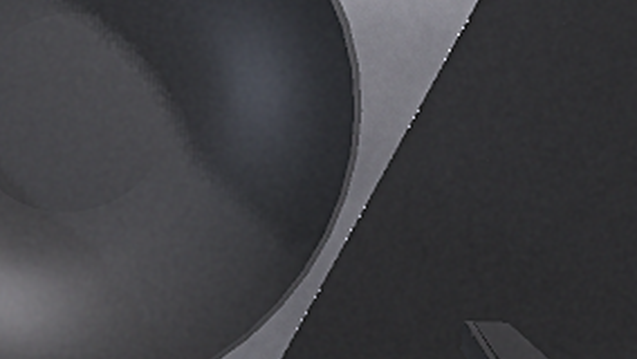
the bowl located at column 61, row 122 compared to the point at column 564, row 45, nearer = bowl located at column 61, row 122
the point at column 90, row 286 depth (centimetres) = 28.9
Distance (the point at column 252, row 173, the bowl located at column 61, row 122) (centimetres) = 8.1
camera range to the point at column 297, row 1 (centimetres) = 26.6
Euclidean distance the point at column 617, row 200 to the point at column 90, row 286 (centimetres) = 153.2
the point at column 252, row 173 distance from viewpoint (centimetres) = 30.3
